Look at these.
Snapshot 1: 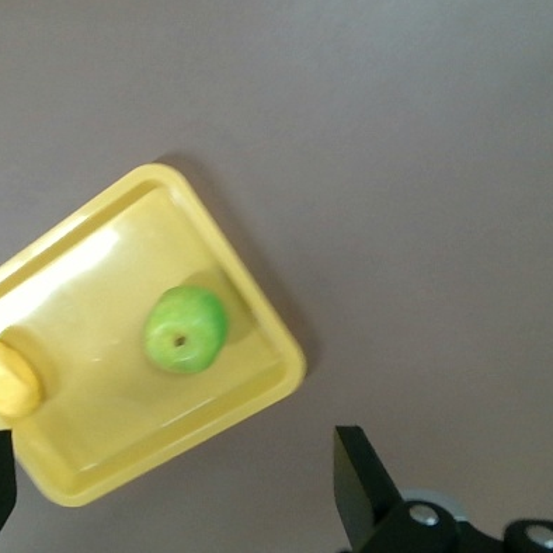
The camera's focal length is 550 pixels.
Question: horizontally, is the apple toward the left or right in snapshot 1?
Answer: Left

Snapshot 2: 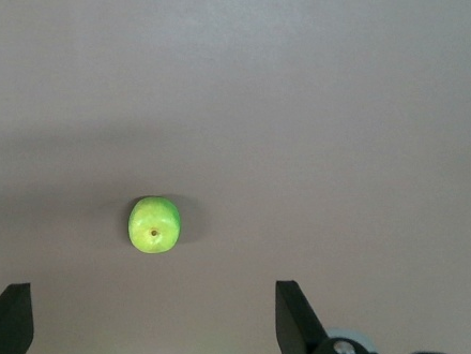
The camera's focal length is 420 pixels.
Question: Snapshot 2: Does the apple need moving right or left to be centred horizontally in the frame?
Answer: Right

